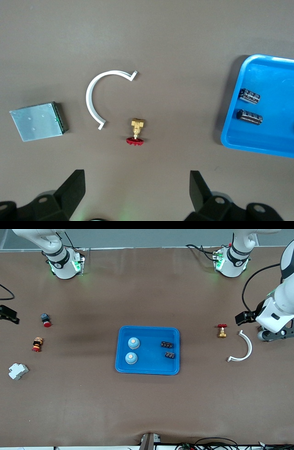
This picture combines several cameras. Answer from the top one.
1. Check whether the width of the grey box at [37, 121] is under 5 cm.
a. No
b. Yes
a
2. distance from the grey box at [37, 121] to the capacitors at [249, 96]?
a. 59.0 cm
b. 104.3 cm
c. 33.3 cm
a
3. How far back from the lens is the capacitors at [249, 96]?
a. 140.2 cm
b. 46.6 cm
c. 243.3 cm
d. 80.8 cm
b
